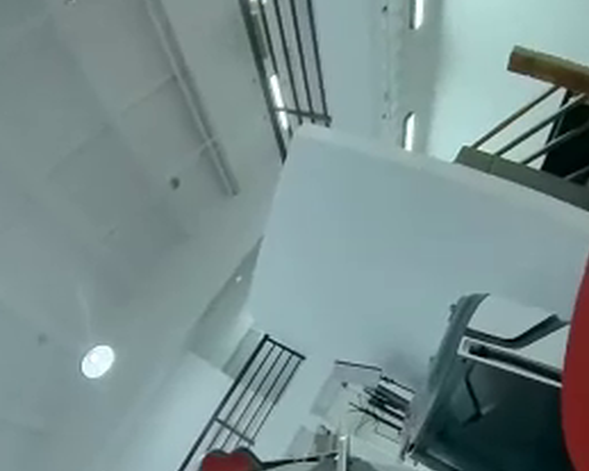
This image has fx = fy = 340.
the spot at (30, 326) distance to camera: 4.53 meters.
the spot at (167, 415) range from camera: 5.23 meters.
extra camera distance the spot at (51, 374) compared to the spot at (415, 349): 2.39 meters.
depth order the spot at (148, 19) vs the spot at (123, 374) - farther: The spot at (123, 374).
measured depth of the spot at (474, 217): 1.33 meters.
dist the spot at (51, 374) to the spot at (148, 19): 5.58 meters.
the spot at (123, 374) → the spot at (415, 349) length: 5.28 meters.
the spot at (167, 415) distance from the spot at (474, 217): 5.78 meters.
